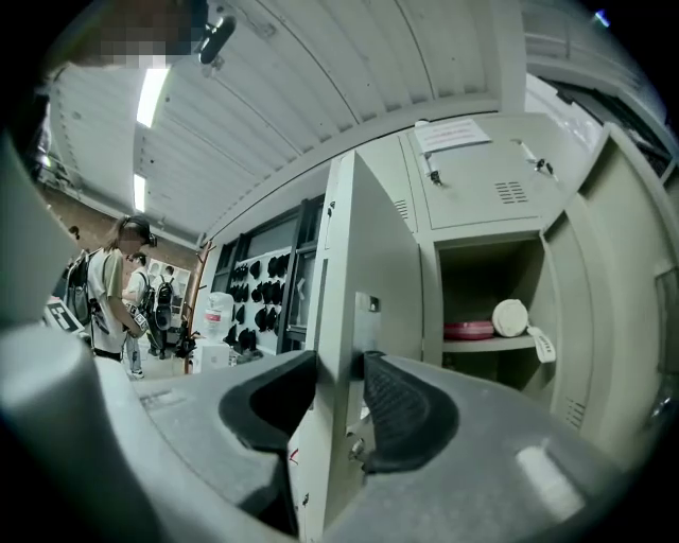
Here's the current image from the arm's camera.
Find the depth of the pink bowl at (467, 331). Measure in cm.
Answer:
30.2 cm
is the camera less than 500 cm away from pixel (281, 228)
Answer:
Yes
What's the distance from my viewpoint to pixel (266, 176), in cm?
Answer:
185.8 cm
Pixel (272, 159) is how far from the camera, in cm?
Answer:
160.2 cm
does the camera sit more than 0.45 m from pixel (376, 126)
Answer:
Yes
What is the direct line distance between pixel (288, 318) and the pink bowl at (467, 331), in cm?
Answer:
141.8 cm
